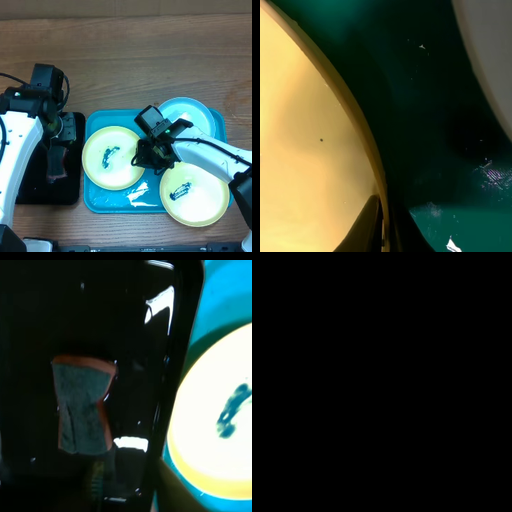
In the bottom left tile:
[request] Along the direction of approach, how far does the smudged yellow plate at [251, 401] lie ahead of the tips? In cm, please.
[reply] 12.6 cm from the fingertips.
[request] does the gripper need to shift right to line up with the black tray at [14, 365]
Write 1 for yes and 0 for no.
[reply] 0
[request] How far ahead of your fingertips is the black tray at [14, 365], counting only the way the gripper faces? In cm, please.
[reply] Around 13.4 cm to go.
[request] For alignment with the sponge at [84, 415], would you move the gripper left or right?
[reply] Left, as far as I can tell.
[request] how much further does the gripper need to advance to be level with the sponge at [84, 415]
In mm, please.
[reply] The sponge at [84, 415] is 105 mm ahead.
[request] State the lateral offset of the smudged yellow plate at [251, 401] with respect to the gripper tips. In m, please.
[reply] 0.125 m right, approximately.
